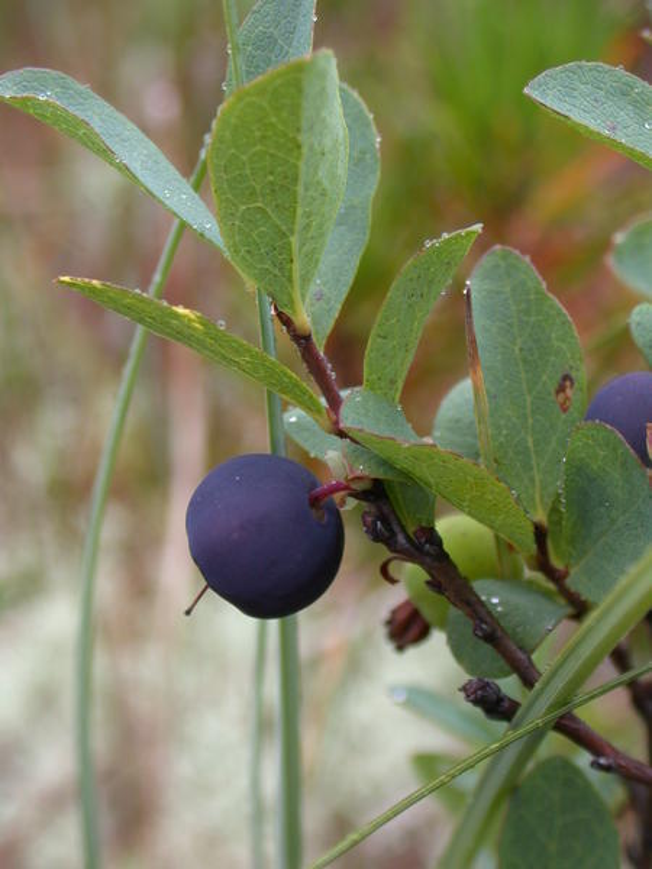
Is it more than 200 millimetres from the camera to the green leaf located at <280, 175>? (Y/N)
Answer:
N
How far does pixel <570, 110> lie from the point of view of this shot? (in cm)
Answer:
8.8 centimetres.
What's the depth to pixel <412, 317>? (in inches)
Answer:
3.5 inches.
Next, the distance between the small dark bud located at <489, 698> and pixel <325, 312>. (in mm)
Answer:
It comes to 25 millimetres.
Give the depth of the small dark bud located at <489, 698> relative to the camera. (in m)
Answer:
Approximately 0.096 metres.
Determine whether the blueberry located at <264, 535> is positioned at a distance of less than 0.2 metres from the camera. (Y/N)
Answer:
Y
